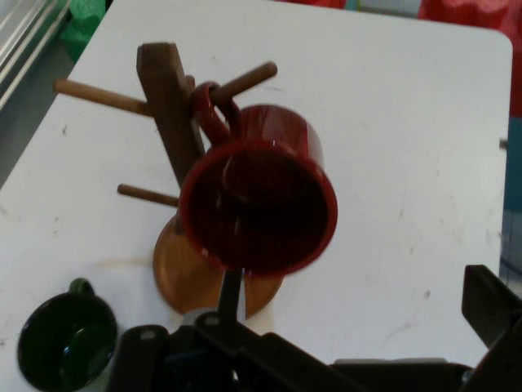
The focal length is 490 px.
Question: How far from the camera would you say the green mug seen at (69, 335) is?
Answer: 515 mm

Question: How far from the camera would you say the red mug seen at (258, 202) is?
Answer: 392 mm

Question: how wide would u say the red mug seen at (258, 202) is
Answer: 88 mm

